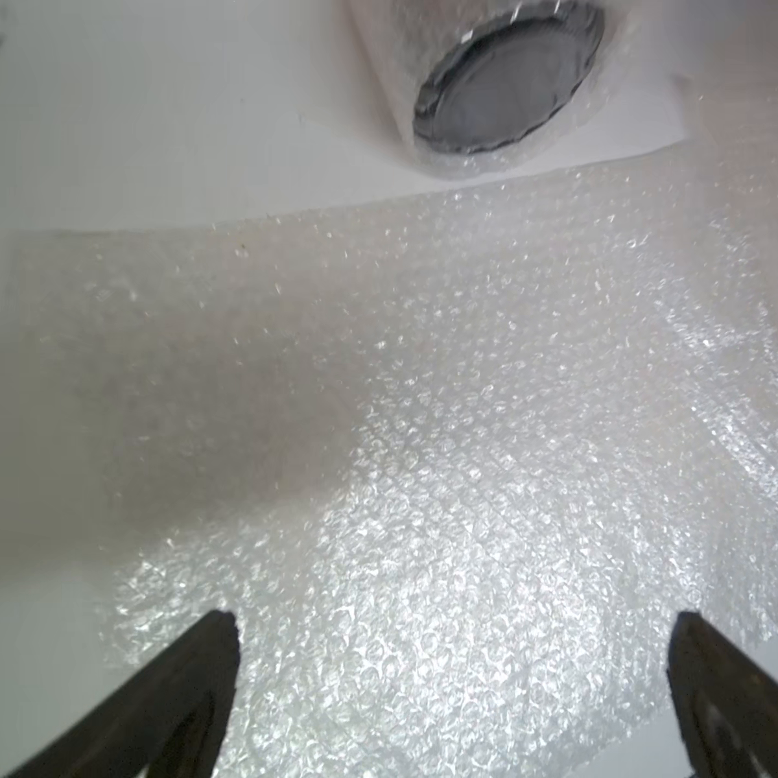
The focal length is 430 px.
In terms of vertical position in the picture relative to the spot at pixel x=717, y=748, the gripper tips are further up.
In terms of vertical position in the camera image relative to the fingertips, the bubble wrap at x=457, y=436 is further up.
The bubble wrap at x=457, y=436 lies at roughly 9.1 inches from the camera.
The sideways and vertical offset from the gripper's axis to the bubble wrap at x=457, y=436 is 0.1 inches to the right and 1.5 inches down.
